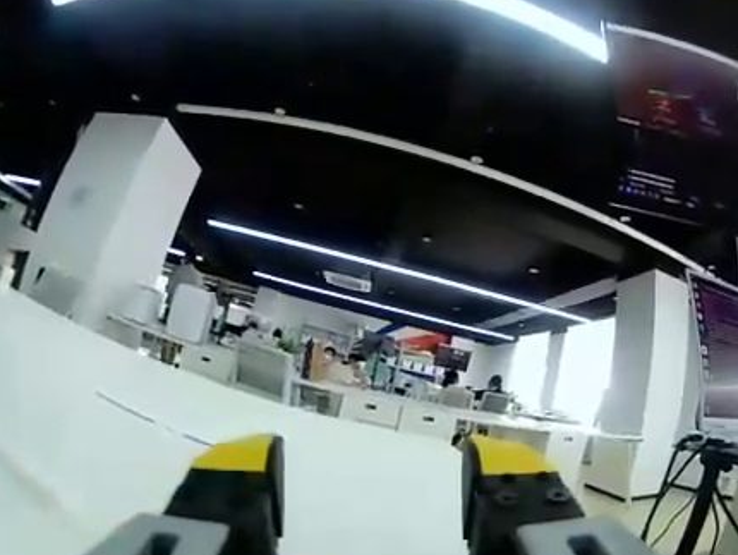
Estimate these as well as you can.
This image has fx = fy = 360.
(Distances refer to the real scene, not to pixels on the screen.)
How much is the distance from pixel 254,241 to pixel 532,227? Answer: approx. 3.65 m
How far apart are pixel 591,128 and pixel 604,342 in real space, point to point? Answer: approx. 3.55 m
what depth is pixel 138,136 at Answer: approx. 2.74 m
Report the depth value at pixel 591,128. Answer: approx. 2.16 m
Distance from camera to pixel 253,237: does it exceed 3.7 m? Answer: yes
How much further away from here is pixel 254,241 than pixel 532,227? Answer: approx. 1.44 m
